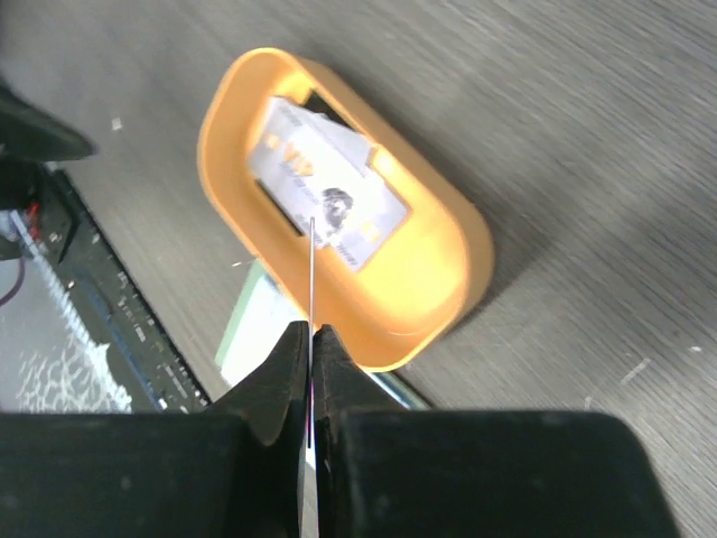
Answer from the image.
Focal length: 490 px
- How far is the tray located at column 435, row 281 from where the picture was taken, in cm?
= 26.9
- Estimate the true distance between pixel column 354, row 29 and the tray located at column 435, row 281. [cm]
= 14.9
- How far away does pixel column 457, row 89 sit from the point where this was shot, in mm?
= 248
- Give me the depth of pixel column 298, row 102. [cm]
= 29.6
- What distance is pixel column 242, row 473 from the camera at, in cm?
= 4.0
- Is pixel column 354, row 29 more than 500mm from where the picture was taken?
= No.
